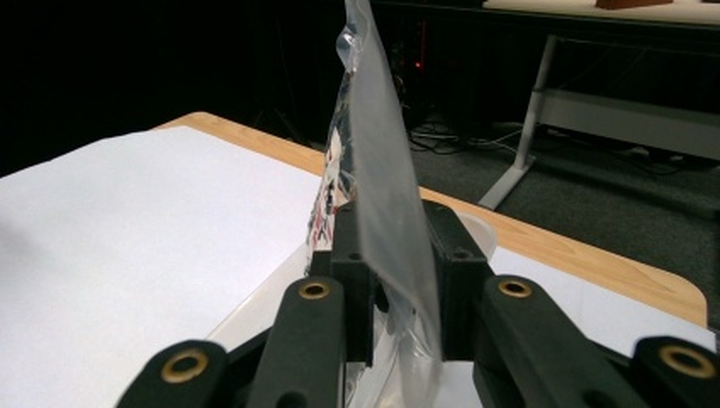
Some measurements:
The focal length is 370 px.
farthest of the spot at pixel (523, 131) and the spot at pixel (219, 245): spot at pixel (523, 131)
the spot at pixel (652, 322) z-depth (centimeters): 30.0
sensor-to-spot at pixel (28, 317) distance (centimeters): 31.7
depth separation the spot at pixel (712, 260) to the spot at pixel (598, 62) (centimeters): 35.6
lens-to-spot at pixel (607, 148) distance (centimeters): 170.6
range the spot at pixel (598, 62) to the spot at pixel (652, 322) (centimeters): 159.6
